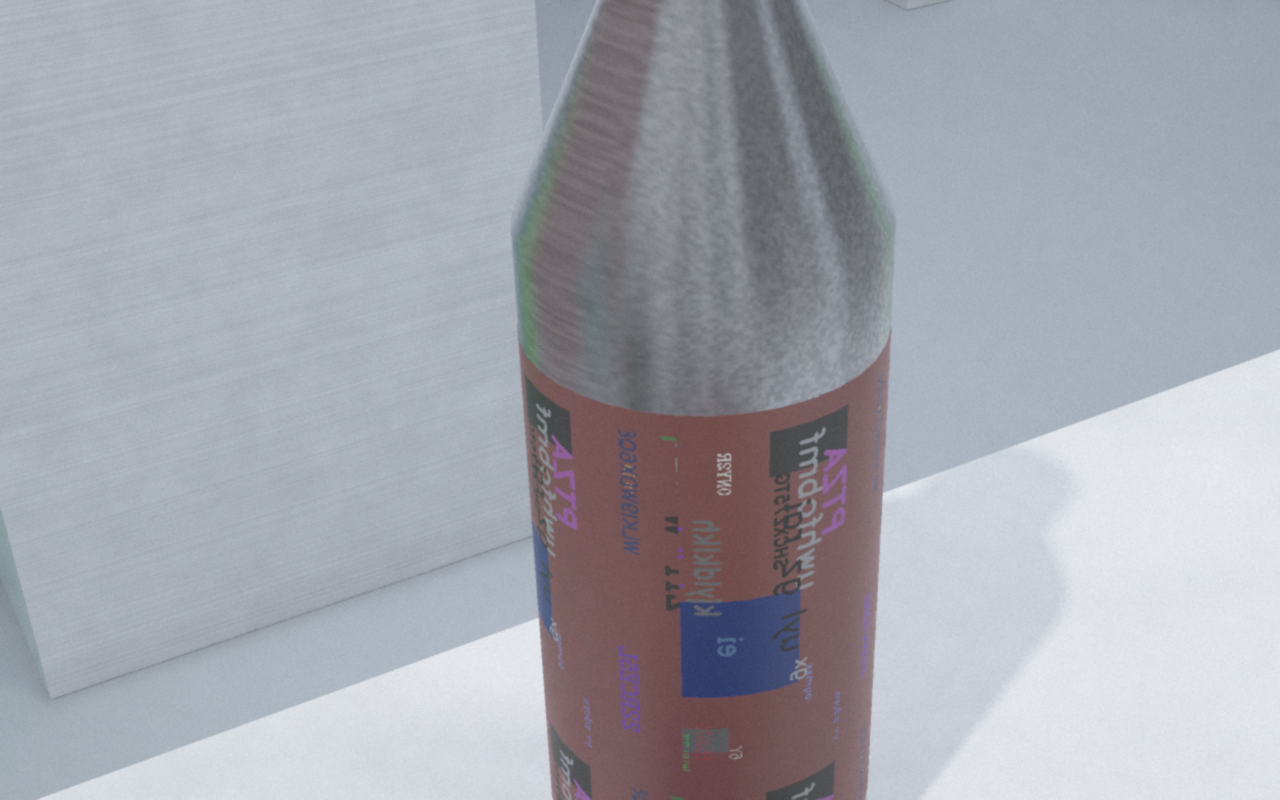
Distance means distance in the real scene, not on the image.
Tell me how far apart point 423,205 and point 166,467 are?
29.9cm

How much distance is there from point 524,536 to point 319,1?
1.831 feet

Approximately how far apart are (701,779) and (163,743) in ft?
4.00

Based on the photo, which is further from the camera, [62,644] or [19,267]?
[62,644]

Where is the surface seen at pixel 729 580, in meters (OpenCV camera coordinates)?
(0.013, 0.027, 0.262)

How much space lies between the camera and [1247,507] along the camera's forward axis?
414 millimetres

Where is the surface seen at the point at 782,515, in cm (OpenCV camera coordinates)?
(2.1, 1.7, 25.8)

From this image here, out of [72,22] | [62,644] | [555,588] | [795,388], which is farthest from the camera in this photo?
[62,644]

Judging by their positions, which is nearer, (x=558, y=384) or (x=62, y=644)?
(x=558, y=384)

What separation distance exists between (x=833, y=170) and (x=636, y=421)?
45 millimetres

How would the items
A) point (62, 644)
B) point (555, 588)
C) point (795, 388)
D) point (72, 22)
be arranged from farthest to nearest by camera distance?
point (62, 644), point (72, 22), point (555, 588), point (795, 388)

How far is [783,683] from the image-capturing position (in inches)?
10.83

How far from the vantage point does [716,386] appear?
24.4cm

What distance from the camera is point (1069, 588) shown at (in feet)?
1.28

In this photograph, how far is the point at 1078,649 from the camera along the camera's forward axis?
37.1cm

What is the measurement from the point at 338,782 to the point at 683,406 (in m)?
0.14

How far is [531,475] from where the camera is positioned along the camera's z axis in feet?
0.91

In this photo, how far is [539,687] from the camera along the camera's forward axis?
36.5 cm

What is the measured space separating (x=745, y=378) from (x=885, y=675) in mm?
140

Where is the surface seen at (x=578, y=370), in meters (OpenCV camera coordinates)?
(-0.009, -0.004, 0.251)

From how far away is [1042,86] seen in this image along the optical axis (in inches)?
102.73

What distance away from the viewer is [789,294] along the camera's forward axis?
23.9 centimetres
